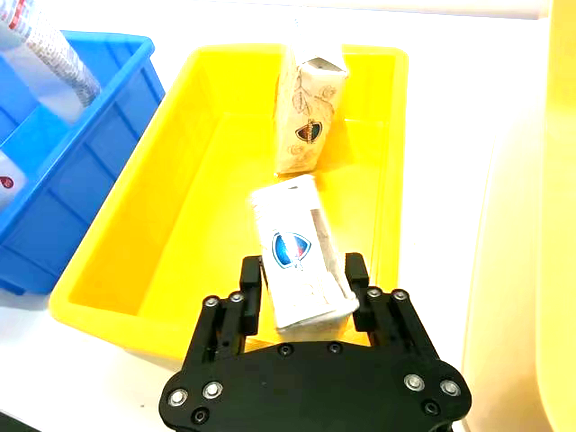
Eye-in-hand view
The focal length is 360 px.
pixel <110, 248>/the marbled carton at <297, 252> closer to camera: the marbled carton at <297, 252>
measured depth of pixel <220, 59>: 29.4 cm
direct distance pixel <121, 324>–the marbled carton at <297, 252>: 10.2 cm
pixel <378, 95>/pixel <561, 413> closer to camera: pixel <561, 413>
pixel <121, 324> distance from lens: 17.4 cm
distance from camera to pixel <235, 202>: 29.1 cm
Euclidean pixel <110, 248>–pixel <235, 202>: 10.4 cm
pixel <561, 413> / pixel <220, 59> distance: 33.6 cm
